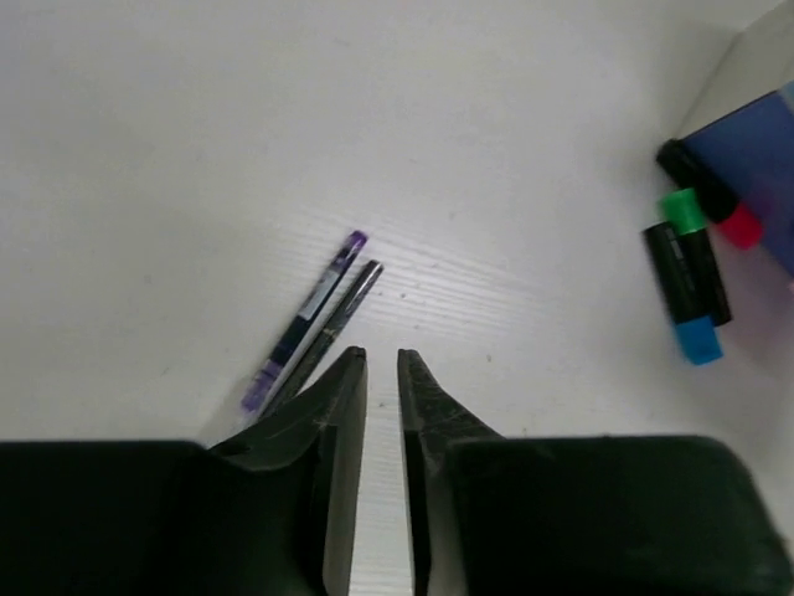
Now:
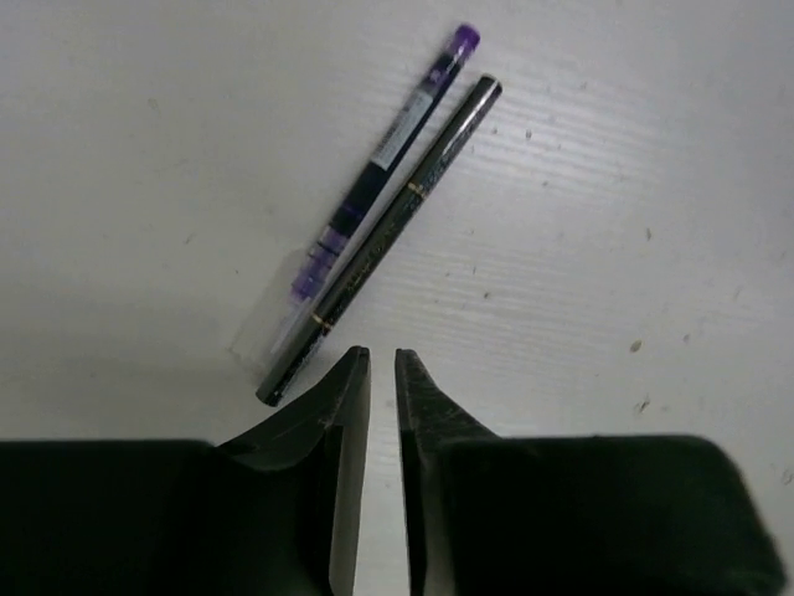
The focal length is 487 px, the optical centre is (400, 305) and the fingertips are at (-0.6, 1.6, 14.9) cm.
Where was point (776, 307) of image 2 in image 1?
[582, 404]
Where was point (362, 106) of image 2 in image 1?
[292, 279]
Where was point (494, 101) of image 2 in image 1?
[378, 275]
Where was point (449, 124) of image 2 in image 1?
[350, 290]
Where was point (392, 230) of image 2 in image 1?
[314, 359]
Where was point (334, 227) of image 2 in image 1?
[273, 359]
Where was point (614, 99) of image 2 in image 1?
[456, 273]
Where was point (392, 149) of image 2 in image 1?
[313, 306]
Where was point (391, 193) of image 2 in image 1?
[312, 335]
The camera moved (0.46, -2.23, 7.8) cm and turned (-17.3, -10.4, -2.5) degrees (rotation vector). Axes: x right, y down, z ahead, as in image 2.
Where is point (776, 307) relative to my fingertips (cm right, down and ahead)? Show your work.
Same point in image 1: (582, 404)
Lens distortion: small
Without the rotation = (582, 404) rotated by (17.3, 10.4, 2.5) degrees = (685, 268)
Shift in x = 685 − 776 = -91 px
Pixels from centre = 685 − 400 = 285 px
Depth = (focal length × move right − pixels from centre × move ahead) ÷ shift = (487 × 0.46 − 285 × 7.8) ÷ (-91) = (224.02 − 2223) ÷ (-91) = -1998.98 ÷ (-91) = 22.0 cm
Right of the camera ≈ 17.2 cm
Down from the camera ≈ 0.1 cm
From the fingertips = (right, down, depth) − fingertips = (17.2, 0.1, 22.0) − (-0.6, 1.6, 14.9) = (17.8, -1.5, 7.1) cm
Between the fingers? no
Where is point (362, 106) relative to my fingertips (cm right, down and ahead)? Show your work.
Same point in image 1: (292, 279)
Lens distortion: small
Without the rotation = (292, 279) rotated by (17.3, 10.4, 2.5) degrees = (383, 123)
Shift in x = 383 − 362 = 21 px
Pixels from centre = 383 − 400 = -17 px
Depth = (focal length × move right − pixels from centre × move ahead) ÷ shift = (487 × 0.46 − (-17) × 7.8) ÷ 21 = (224.02 − (-132.6)) ÷ 21 = 356.62 ÷ 21 = 17.0 cm
Right of the camera = (x − centre x) × depth ÷ focal length = (362 − 400) × 17.0 ÷ 487 = -1.3 cm
Down from the camera = (y − centre y) × depth ÷ focal length = (106 − 305) × 17.0 ÷ 487 = -6.9 cm
From the fingertips = (right, down, depth) − fingertips = (-1.3, -6.9, 17.0) − (-0.6, 1.6, 14.9) = (-0.7, -8.5, 2.1) cm
Between the fingers? no
